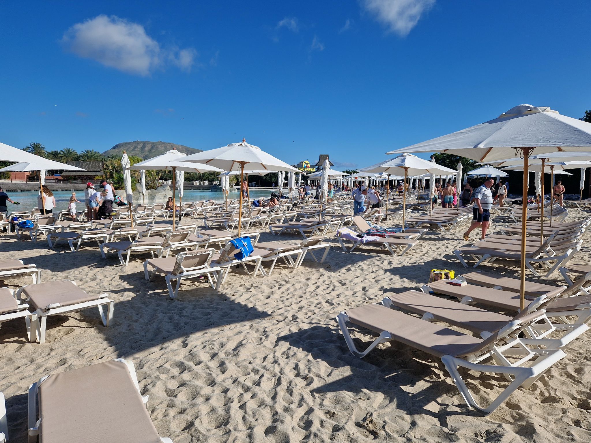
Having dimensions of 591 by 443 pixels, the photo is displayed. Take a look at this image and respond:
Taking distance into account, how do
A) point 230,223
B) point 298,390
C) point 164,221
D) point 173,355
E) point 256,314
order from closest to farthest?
1. point 298,390
2. point 173,355
3. point 256,314
4. point 230,223
5. point 164,221

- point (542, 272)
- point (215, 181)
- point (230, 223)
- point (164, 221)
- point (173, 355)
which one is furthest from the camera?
point (215, 181)

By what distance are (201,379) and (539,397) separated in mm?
2353

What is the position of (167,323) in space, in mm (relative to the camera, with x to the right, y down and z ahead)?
(-1356, 1079, 3725)

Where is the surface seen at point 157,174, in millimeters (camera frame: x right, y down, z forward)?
(-13407, -4628, 34344)

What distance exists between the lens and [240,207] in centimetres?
604

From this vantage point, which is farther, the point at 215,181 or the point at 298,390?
the point at 215,181

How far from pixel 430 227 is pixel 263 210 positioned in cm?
582

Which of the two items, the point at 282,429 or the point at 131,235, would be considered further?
the point at 131,235

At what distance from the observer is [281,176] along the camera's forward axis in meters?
19.7

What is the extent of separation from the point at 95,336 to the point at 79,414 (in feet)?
6.07

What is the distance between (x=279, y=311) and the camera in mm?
4074

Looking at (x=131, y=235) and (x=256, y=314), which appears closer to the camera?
(x=256, y=314)

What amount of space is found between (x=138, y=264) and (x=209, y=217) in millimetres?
5338

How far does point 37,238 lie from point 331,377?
31.6ft

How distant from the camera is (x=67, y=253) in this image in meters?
7.35

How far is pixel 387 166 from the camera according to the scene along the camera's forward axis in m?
9.23

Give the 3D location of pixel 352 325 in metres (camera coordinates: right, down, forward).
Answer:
(0.57, 1.05, 3.56)

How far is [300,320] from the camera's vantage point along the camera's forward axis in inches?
148

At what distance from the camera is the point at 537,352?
2447mm

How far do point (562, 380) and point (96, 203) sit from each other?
12.1 metres

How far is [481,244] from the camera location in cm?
628

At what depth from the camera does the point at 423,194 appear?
94.5 ft
